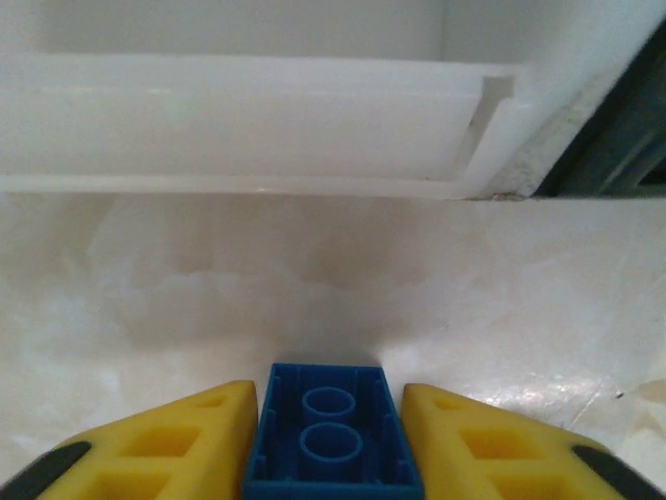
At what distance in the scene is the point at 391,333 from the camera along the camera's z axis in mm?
115

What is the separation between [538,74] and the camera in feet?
0.172

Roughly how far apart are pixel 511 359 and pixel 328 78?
0.096m

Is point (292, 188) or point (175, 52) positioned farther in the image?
point (175, 52)

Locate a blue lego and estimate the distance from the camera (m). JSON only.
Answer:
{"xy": [331, 438], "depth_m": 0.084}

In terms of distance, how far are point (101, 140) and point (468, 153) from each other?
0.061 m

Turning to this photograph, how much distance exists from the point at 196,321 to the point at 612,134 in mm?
102

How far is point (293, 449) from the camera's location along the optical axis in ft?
0.286

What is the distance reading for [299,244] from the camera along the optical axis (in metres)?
0.111

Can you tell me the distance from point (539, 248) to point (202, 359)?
99mm

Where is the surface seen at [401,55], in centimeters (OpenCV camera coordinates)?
(1.9, -4.9, 10.1)

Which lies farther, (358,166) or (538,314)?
(538,314)

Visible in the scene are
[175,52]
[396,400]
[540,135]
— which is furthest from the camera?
[396,400]

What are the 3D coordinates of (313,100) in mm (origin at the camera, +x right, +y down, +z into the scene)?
(-2, -24, 63)

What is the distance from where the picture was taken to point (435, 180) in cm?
7.2

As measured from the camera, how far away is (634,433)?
0.401 feet

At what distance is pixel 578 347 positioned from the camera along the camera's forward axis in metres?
0.117

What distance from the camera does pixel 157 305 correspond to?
113 millimetres
